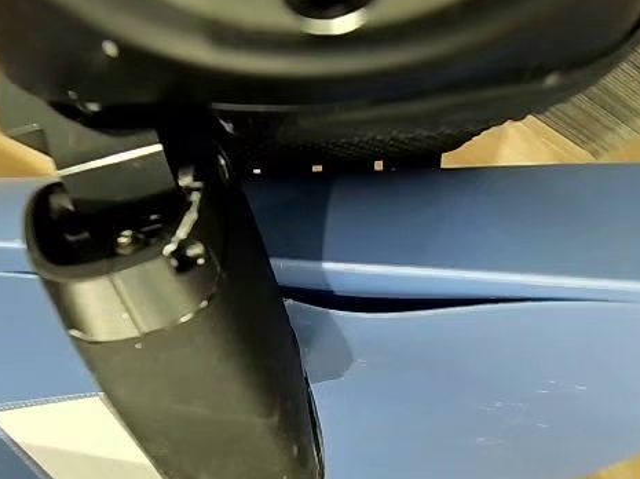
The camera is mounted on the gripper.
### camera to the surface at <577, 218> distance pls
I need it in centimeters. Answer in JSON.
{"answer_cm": 9.3}

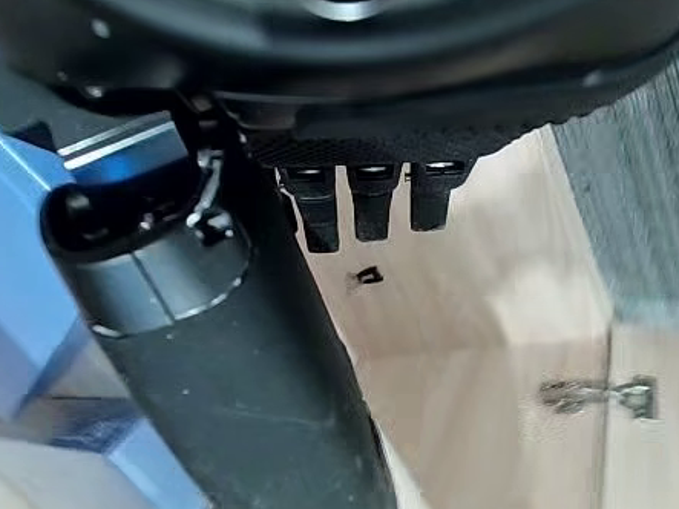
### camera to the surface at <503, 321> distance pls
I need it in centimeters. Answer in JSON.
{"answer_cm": 55.4}

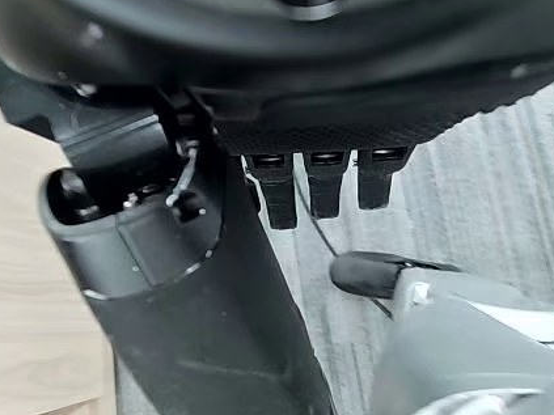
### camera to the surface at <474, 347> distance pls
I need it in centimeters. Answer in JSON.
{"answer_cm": 16.9}

